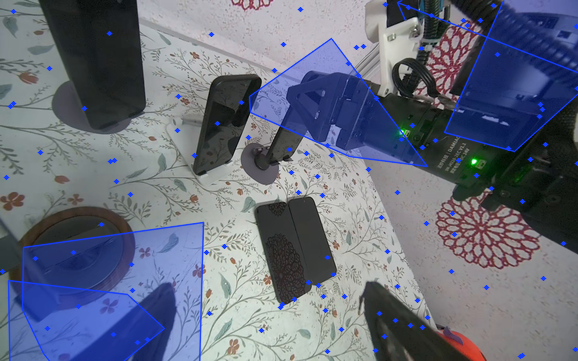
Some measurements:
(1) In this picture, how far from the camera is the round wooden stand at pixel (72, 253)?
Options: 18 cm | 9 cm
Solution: 18 cm
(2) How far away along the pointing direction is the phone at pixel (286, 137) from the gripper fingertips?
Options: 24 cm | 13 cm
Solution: 24 cm
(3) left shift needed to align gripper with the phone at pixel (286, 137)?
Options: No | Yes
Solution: No
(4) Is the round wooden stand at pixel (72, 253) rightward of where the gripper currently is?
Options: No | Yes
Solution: No
